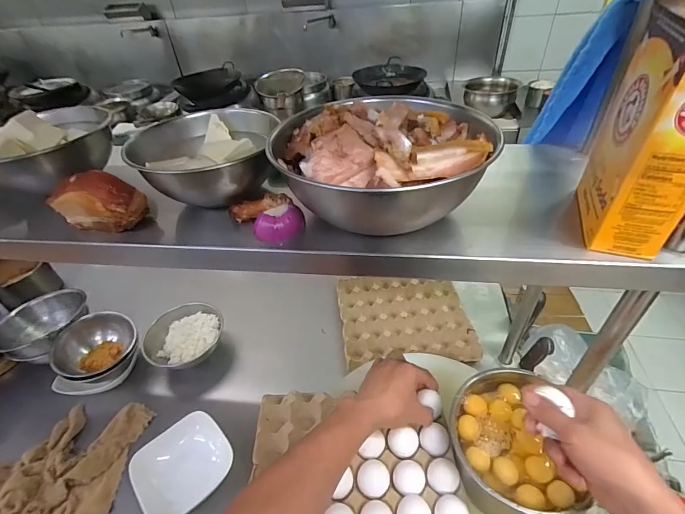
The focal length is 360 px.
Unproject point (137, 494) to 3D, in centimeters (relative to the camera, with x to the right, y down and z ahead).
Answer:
(-34.7, 40.1, 60.4)

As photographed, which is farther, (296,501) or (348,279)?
(348,279)

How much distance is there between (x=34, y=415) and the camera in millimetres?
802

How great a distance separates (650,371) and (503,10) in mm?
2192

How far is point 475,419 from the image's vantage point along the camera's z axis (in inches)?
18.90

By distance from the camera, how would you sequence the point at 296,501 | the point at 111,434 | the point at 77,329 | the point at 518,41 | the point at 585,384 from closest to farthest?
the point at 296,501 → the point at 585,384 → the point at 111,434 → the point at 77,329 → the point at 518,41

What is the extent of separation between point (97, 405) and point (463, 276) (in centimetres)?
91.7

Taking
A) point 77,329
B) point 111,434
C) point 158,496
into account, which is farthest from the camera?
point 77,329

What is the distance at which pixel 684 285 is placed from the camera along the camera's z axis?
0.323m

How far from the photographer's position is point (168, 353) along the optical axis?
82.3 cm

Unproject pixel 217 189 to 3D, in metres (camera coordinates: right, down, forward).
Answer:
(-0.138, -0.075, 0.392)

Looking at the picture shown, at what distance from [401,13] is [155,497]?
2.699 meters

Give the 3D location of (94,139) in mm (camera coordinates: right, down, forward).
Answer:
(-313, -149, 451)

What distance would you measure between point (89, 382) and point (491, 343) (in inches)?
34.32

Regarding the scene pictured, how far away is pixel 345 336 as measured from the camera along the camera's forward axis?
2.687ft

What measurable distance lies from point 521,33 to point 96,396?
2.835m

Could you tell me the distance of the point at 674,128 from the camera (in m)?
0.245

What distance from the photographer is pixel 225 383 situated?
80.9 cm

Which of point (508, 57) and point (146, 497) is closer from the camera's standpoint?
point (146, 497)

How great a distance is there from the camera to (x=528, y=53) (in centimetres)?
232.1

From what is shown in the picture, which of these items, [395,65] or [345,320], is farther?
[395,65]

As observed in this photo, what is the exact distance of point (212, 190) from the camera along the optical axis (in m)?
0.394

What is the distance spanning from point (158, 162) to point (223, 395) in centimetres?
57.5
